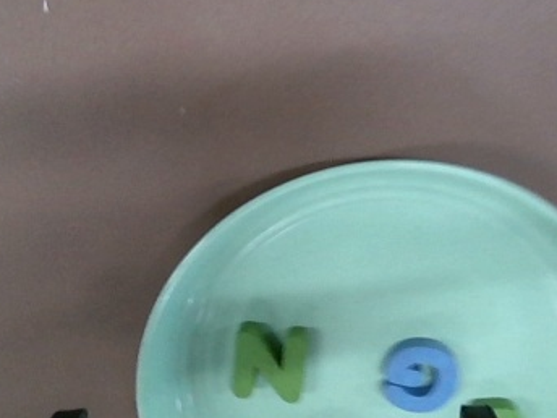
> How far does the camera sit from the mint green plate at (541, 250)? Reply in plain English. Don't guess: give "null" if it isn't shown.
The mint green plate at (541, 250) lies at roughly 0.238 m from the camera.
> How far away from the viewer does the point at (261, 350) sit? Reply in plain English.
The range from the camera to the point at (261, 350) is 0.260 m.
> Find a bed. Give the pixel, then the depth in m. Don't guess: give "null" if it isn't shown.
null
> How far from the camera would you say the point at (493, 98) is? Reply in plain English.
The point at (493, 98) is at a depth of 0.233 m.
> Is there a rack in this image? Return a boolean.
false
